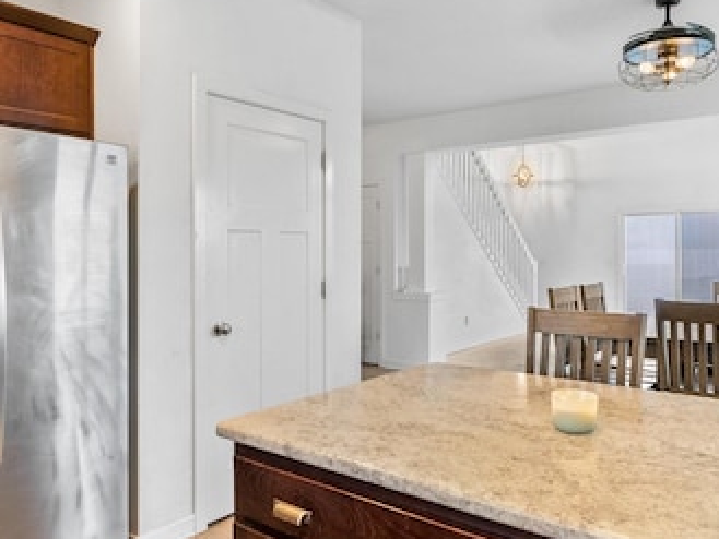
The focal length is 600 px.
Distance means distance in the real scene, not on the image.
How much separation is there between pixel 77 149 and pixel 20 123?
40 centimetres

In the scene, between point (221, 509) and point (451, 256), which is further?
point (451, 256)

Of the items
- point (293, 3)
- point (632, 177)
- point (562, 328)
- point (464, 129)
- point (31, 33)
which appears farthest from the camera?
point (632, 177)

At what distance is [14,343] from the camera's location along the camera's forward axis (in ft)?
7.42

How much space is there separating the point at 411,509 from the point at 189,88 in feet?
7.67

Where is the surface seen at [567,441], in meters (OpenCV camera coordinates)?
(0.44, 0.36, 1.24)

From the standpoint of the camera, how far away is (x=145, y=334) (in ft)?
8.89

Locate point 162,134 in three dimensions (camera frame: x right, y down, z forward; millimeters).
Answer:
(-851, -600, 2752)

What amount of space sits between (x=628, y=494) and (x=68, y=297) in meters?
2.12

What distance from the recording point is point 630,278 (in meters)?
7.79

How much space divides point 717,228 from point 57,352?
288 inches

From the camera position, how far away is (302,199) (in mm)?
3385

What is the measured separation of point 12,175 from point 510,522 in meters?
2.09

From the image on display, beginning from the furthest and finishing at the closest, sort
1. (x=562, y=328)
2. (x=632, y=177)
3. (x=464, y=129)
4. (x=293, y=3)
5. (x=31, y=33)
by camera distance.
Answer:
(x=632, y=177), (x=464, y=129), (x=293, y=3), (x=31, y=33), (x=562, y=328)

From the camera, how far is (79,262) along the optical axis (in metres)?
2.43

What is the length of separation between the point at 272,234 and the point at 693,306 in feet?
6.90

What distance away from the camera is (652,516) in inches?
34.1

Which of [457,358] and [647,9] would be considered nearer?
[647,9]

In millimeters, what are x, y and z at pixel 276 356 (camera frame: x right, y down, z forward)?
(-419, 457, 3239)

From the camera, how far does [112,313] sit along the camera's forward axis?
253 centimetres

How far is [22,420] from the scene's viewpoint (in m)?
2.30

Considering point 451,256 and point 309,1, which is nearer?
point 309,1

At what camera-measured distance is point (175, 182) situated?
2812 millimetres
